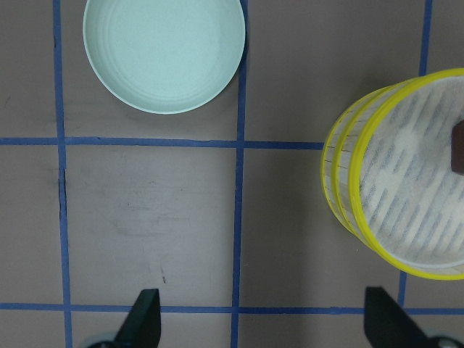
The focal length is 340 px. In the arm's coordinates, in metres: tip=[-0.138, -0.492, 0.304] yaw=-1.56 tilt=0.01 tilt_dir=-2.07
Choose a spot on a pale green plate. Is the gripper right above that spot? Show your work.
Pale green plate: at (164, 54)
Going straight down, the gripper lands at: (240, 191)
Error right in the image: about -0.098 m
Error up in the image: about 0.184 m
Image right, in the arm's axes = (cos(yaw), sin(yaw)) = (cos(-1.56), sin(-1.56)) = (0.011, -1.000)
Image up, in the arm's axes = (-sin(yaw), cos(yaw)) = (1.000, 0.011)
Move = error right * image right + error up * image up = -0.098 * (0.011, -1.000) + 0.184 * (1.000, 0.011) = (0.183, 0.100) m
Target = tip + move = (-0.138, -0.492) + (0.183, 0.100) = (0.045, -0.392) m
Distance to move = sqrt(0.183^2 + 0.100^2) = 0.209 m
Lined up (within 0.02 m)? 0.209 >= 0.02, so no
